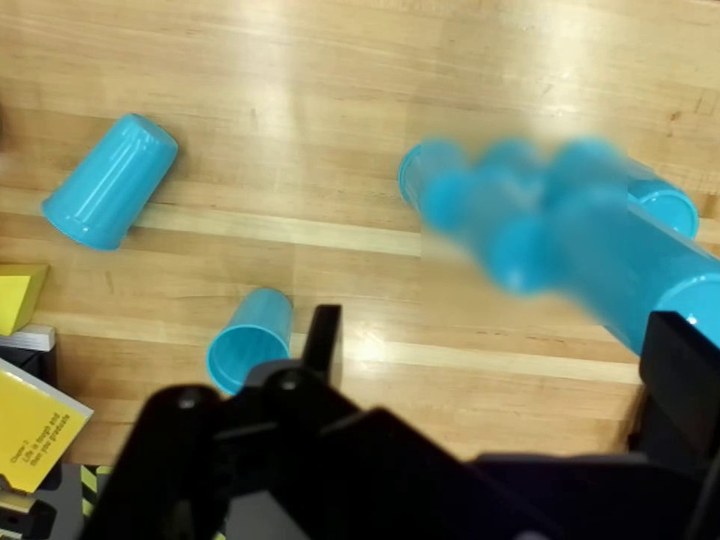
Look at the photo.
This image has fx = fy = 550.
Which is the far one, the top cup at (715,300) or the yellow book at (4,409)?
Options: the yellow book | the top cup
the yellow book
camera to the point at (167,286) distance pls
Options: 108 cm | 60 cm
60 cm
Along the viewing direction, how far away is the point at (482,363)?
Options: 103 cm | 38 cm | 23 cm | 63 cm
63 cm
The point at (534,367) vs the point at (400,122): is the first one nearer the camera?
Options: Yes | No
No
Looking at this photo, what's the depth of the point at (167,99)?
Options: 19 cm | 32 cm | 54 cm
54 cm
Could you check if the point at (313,286) is closer to the camera than 100 cm?
Options: No | Yes
Yes
At what distance from the camera does the point at (365,22) appear?
Options: 51 cm | 25 cm
51 cm
